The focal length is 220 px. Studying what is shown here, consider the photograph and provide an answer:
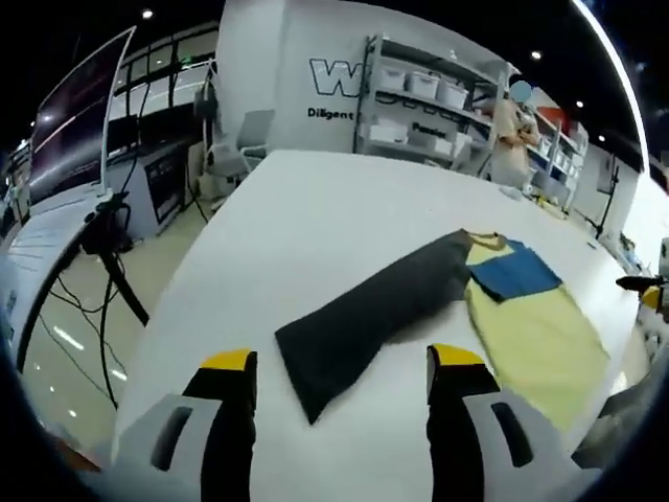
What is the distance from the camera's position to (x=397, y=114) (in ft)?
7.385

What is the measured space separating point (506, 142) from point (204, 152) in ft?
8.956

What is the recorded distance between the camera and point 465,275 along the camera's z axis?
29.4 cm

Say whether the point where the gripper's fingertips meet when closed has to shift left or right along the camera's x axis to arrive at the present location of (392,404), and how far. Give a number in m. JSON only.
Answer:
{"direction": "right", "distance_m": 0.049}

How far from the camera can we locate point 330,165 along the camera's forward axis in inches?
29.77

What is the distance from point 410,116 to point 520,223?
231.6cm

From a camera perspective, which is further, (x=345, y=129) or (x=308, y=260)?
(x=345, y=129)

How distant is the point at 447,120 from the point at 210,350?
3.225 m

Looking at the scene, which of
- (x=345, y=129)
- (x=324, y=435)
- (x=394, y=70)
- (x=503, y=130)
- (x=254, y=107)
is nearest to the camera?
(x=324, y=435)

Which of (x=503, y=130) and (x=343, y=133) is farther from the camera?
(x=343, y=133)

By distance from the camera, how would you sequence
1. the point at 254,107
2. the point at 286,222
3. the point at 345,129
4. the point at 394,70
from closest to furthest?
the point at 286,222
the point at 394,70
the point at 254,107
the point at 345,129

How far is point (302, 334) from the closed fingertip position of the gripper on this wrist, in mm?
92

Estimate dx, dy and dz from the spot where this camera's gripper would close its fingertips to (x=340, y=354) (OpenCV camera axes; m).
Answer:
(0.003, 0.046, 0.068)

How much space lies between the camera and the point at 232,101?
1.662 metres

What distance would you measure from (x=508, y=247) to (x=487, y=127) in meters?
2.829

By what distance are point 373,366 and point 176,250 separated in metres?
1.750

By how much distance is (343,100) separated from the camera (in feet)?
6.953

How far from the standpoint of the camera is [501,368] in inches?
6.98

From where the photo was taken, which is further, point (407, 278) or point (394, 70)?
point (394, 70)

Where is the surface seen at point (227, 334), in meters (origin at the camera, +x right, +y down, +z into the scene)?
(-0.117, 0.086, 0.197)

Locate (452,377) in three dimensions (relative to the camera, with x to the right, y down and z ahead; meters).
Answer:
(0.044, 0.049, 0.069)

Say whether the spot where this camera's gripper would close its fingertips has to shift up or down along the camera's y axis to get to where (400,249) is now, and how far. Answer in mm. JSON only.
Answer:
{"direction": "up", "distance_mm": 53}

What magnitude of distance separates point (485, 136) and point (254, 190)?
3.268m

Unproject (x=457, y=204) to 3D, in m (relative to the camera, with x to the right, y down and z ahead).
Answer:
(0.354, -0.140, 0.592)

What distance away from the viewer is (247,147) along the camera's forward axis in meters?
1.672

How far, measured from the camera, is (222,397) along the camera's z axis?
0.060 m

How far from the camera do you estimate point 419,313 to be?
0.244 m
